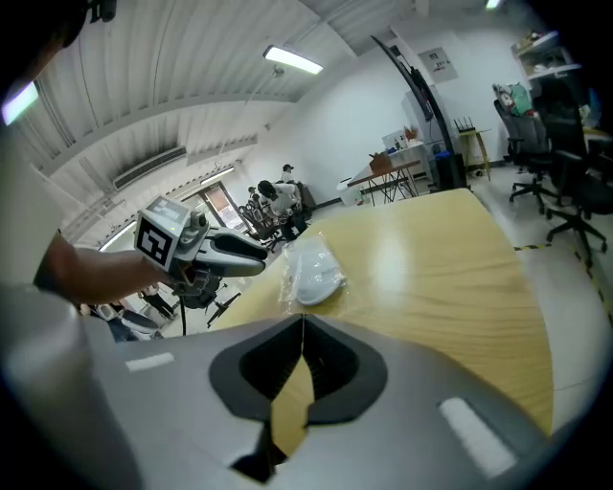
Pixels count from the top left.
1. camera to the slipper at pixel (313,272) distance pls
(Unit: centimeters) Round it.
roughly 32 centimeters
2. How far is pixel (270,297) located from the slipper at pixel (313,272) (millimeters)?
roughly 125 millimeters
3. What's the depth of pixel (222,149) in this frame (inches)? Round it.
roughly 126 inches
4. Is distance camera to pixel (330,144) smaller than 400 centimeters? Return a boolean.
true
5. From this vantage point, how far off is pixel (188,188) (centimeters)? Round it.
roughly 373 centimeters
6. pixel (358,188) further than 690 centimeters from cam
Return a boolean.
false
